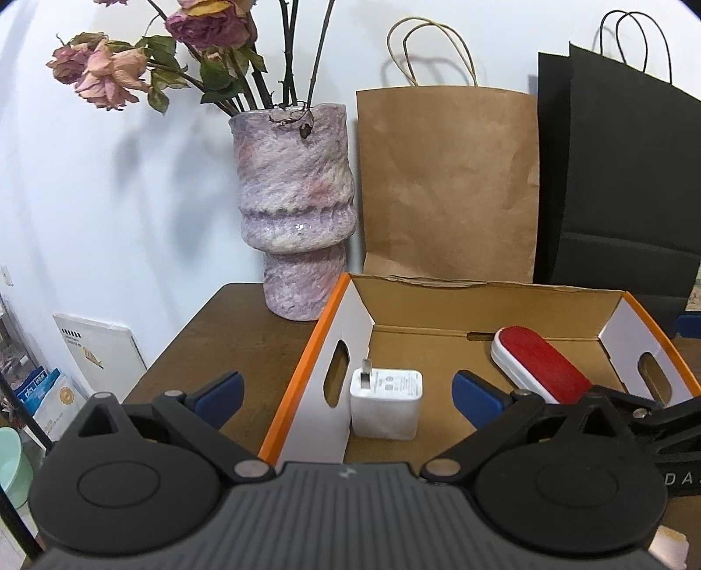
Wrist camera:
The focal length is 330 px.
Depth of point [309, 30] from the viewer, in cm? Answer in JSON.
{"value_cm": 31.1}
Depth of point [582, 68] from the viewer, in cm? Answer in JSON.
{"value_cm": 19.7}
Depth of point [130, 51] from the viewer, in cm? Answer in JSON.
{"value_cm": 17.7}
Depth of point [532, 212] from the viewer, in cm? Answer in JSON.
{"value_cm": 31.1}
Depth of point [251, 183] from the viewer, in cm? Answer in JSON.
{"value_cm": 30.0}
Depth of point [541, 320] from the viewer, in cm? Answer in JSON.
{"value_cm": 31.3}
